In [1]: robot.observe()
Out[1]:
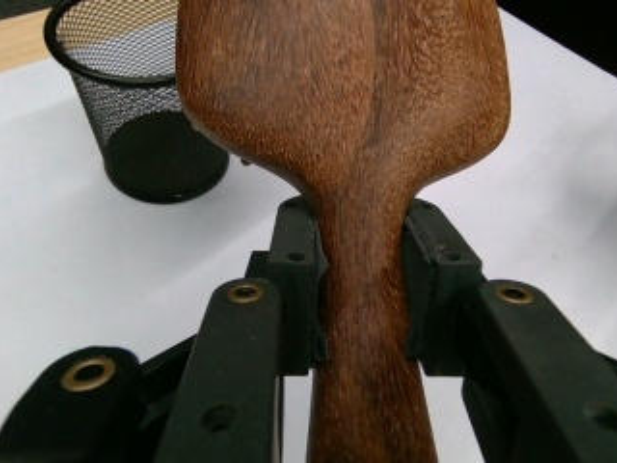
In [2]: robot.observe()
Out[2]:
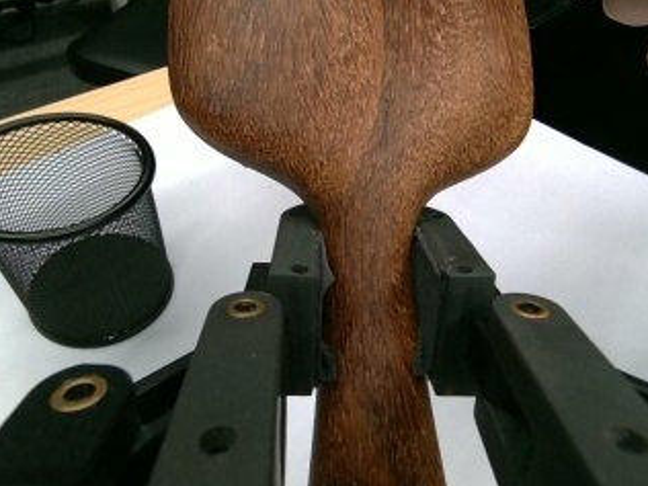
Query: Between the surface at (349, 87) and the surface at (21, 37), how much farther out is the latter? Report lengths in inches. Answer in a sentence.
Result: The camera's distance to the surface at (21, 37) is greater than its distance to the surface at (349, 87) by 61.1 in.
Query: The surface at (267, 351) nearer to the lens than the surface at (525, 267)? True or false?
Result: True.
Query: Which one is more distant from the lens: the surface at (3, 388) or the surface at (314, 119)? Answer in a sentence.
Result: For the surface at (3, 388) versus the surface at (314, 119), the deeper object is the surface at (3, 388).
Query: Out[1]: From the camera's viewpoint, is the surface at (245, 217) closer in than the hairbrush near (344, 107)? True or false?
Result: False.
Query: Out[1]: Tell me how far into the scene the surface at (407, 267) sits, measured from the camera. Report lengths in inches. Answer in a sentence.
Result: The camera is separated from the surface at (407, 267) by 3.6 in.
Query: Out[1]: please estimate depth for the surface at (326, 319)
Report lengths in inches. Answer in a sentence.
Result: From the lens, the surface at (326, 319) is about 3.5 in away.
